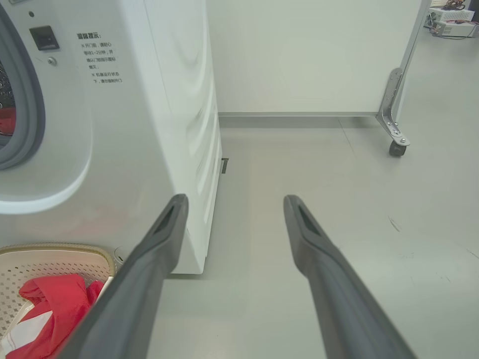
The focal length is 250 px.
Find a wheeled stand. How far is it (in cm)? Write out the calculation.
Location: (400, 142)
Edge pixels: (388, 79), (395, 156)
Size in the image = sqrt((395 - 388)^2 + (156 - 79)^2) = 77 px
Real size ≈ 24.1 cm
Distance = focal length * real size / size in the image = 250 * 24.1 / 77 = 78.2 cm
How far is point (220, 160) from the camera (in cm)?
79.4
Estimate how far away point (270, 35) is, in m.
0.700
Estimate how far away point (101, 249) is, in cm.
40.4
